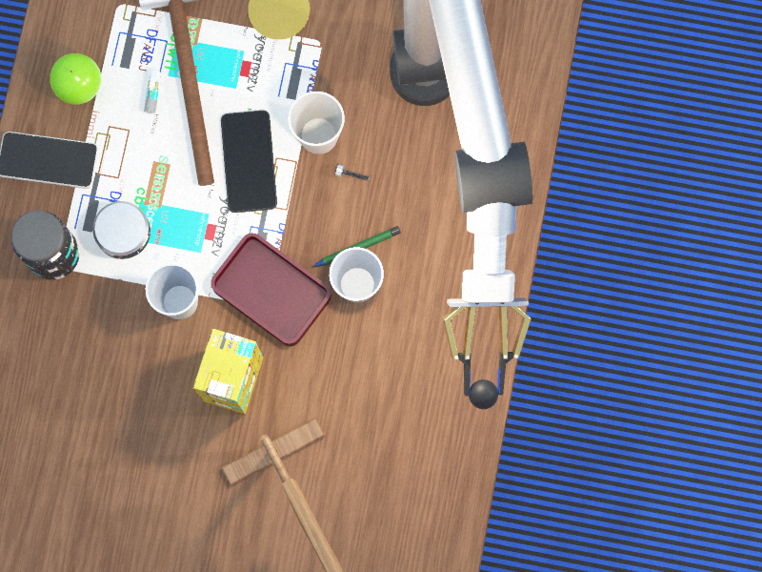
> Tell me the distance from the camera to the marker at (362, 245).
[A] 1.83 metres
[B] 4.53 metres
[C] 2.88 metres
[C] 2.88 metres
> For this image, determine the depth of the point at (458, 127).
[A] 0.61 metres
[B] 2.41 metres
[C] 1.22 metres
[B] 2.41 metres
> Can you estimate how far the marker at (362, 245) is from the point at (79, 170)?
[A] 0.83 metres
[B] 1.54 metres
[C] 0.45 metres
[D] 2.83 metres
[C] 0.45 metres
